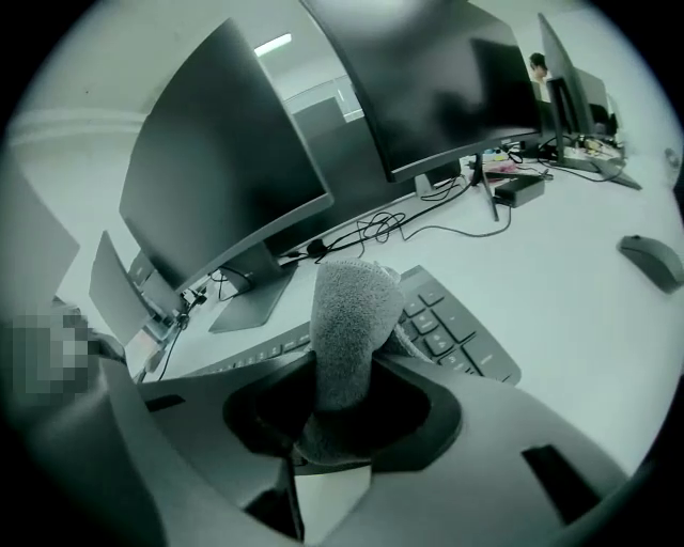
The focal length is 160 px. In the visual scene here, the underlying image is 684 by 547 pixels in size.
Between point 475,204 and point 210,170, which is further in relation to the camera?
point 475,204

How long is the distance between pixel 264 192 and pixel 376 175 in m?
0.340

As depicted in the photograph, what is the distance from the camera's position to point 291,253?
1.341 feet

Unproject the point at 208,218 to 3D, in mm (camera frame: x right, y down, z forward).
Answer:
(-220, -89, 212)

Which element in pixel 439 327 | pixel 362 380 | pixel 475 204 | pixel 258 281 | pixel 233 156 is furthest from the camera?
pixel 258 281

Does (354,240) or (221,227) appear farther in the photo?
(354,240)

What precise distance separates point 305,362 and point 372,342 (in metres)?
0.039

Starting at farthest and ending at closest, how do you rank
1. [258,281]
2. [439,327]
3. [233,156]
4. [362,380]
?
[258,281] → [233,156] → [439,327] → [362,380]

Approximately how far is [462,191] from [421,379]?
0.373 metres

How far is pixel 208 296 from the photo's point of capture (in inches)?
18.29

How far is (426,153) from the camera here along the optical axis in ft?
0.587

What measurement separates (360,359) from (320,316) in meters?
0.035

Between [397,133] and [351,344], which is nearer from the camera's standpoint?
[351,344]

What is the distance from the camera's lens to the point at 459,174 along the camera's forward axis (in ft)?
1.281

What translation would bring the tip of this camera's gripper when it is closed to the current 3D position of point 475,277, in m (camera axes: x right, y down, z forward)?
(0.150, -0.048, 0.041)

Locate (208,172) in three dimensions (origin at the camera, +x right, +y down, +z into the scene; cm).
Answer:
(-19.2, -14.3, 16.9)

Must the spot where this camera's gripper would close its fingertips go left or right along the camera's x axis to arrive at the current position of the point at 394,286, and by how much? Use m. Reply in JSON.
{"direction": "right", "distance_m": 0.041}

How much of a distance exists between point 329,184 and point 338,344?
449 millimetres

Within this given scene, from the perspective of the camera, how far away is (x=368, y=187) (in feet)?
1.408

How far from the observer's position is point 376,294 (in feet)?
0.330

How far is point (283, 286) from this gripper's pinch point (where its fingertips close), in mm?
234

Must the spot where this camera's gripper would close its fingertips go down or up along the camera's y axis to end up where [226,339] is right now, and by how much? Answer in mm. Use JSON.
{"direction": "down", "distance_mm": 77}

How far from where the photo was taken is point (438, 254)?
201 millimetres

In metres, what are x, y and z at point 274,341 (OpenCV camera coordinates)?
(-0.078, 0.077, 0.166)

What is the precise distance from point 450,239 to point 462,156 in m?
0.141

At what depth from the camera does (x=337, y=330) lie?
0.293 ft

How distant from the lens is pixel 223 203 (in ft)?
0.647
